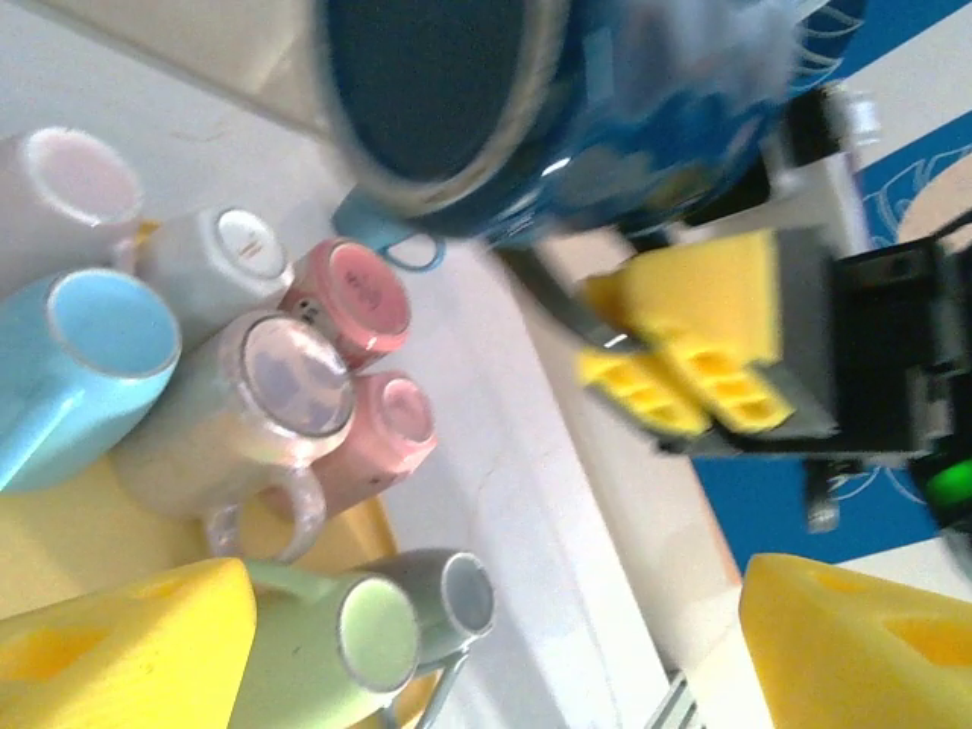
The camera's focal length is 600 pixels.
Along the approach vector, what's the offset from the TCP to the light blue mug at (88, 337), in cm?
15.6 cm.

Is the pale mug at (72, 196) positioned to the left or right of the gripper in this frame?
Left.

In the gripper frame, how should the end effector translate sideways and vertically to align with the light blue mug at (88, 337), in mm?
Left by 169 mm; down by 25 mm.

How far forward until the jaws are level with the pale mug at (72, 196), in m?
0.205 m.

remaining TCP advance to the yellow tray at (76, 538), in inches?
6.4 in.

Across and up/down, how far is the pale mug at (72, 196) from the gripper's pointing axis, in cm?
Left by 19.2 cm; up by 2.4 cm.

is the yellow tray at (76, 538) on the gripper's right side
No.

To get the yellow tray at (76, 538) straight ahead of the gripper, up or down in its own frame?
Down.

